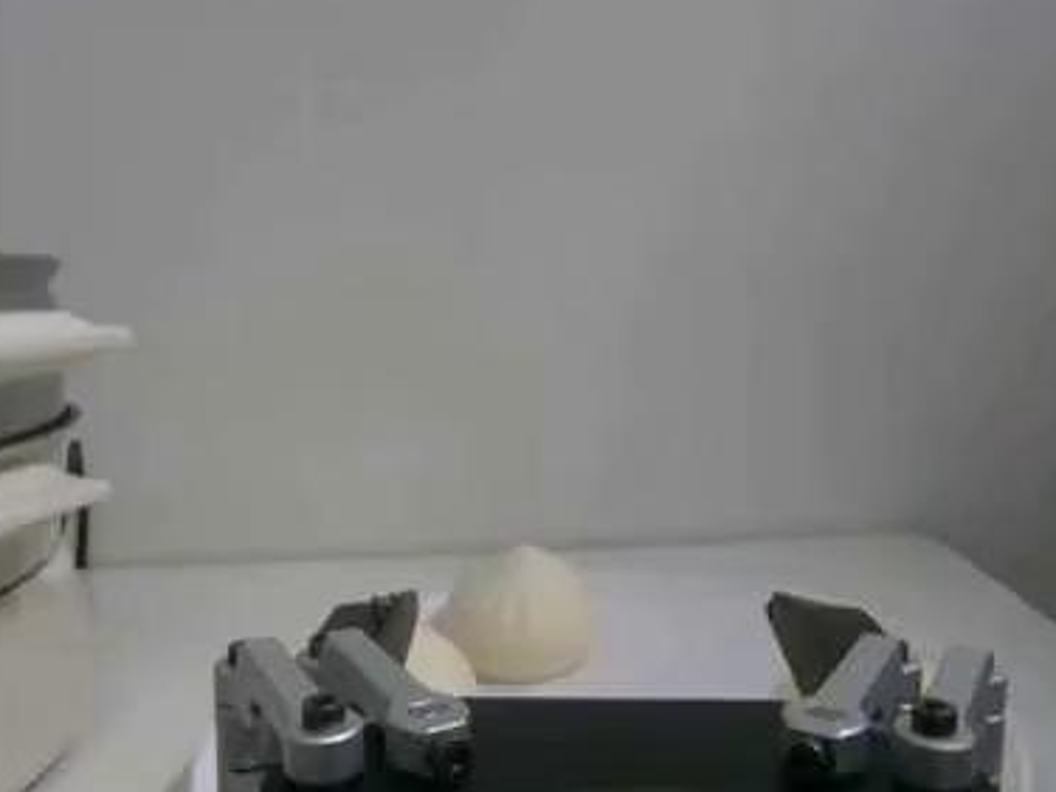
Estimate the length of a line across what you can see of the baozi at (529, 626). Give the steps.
Physical span ≈ 6.6 cm
Edge pixels: (480, 568), (567, 672)
Apparent span = √((567 − 480)² + (672 − 568)²) = 136 px
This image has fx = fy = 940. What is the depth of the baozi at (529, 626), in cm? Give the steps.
Distance = focal length × physical span ÷ apparent span = 940 × 6.6 ÷ 136 = 45.6 cm
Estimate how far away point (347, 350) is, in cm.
64.9
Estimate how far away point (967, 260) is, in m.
0.649
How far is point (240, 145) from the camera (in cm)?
62.6
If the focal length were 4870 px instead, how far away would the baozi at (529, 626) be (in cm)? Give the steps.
Distance = focal length × physical span ÷ apparent span = 4870 × 6.6 ÷ 136 = 236.3 cm
